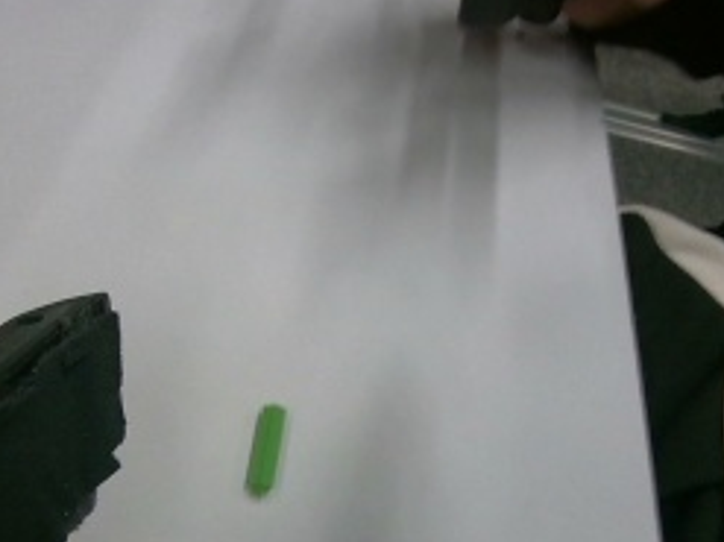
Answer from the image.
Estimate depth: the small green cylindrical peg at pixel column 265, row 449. 180 mm.
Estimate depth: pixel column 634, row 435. 203 mm.
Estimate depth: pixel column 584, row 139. 285 mm.
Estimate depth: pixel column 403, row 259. 231 mm.
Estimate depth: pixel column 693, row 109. 1382 mm.
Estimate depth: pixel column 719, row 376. 273 mm.
